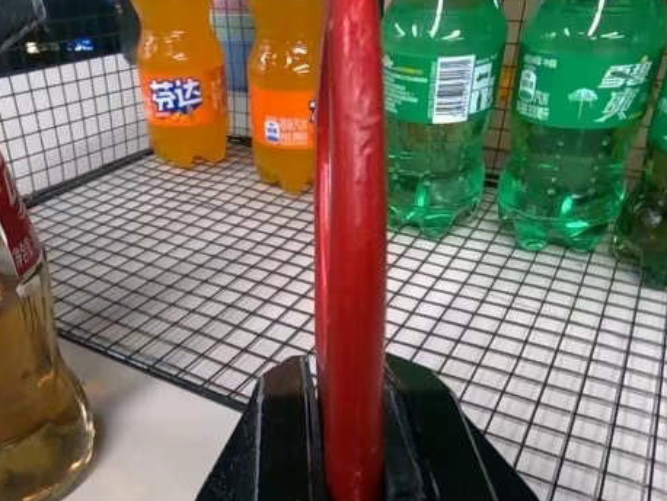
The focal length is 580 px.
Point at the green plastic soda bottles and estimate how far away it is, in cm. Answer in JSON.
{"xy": [575, 104], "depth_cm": 25.8}
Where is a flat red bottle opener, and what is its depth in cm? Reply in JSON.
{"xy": [351, 261], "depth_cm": 5.6}
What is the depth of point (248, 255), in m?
0.313
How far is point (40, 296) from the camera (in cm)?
16.5
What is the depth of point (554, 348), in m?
0.238
